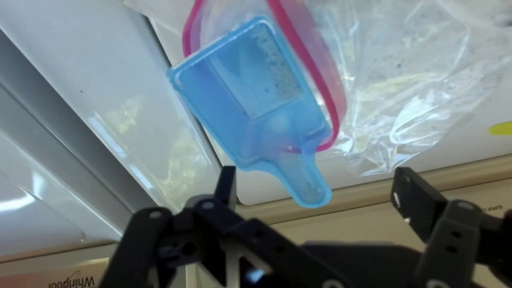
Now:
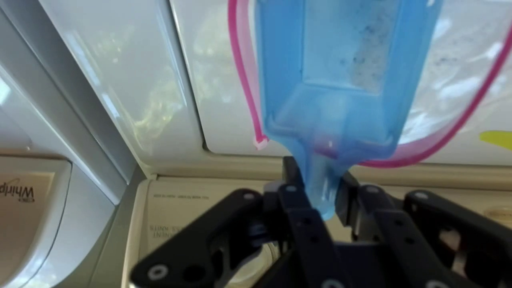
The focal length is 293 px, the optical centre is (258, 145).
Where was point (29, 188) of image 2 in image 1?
[89, 277]
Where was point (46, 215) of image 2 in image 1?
out of view
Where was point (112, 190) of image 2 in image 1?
hidden
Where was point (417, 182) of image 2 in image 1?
[446, 186]
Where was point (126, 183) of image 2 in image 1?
hidden
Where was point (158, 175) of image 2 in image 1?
hidden
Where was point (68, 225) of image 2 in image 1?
out of view
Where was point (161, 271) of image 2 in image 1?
on the gripper
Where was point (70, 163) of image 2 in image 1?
hidden
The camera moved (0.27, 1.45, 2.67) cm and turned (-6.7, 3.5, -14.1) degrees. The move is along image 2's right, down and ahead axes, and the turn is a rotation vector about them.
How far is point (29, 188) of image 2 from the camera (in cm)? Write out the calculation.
Same point in image 1: (89, 277)
Lens distortion: small
With the camera's turn undone = (89, 277) rotated by (6.7, -3.5, 14.1) degrees = (48, 196)
Parallax in x = 48 - 29 = 19 px
Pixels from centre = 48 - 258 = -210 px
Depth = (focal length * move right - pixels from centre * move ahead) / parallax = (293 * 0.27 - (-210) * 2.67) / 19 = (79.11 - (-560.7)) / 19 = 639.81 / 19 = 33.7 cm
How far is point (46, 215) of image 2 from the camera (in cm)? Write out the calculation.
Same point in image 1: out of view, so can't triangulate
Estimated depth ~ 33.5 cm
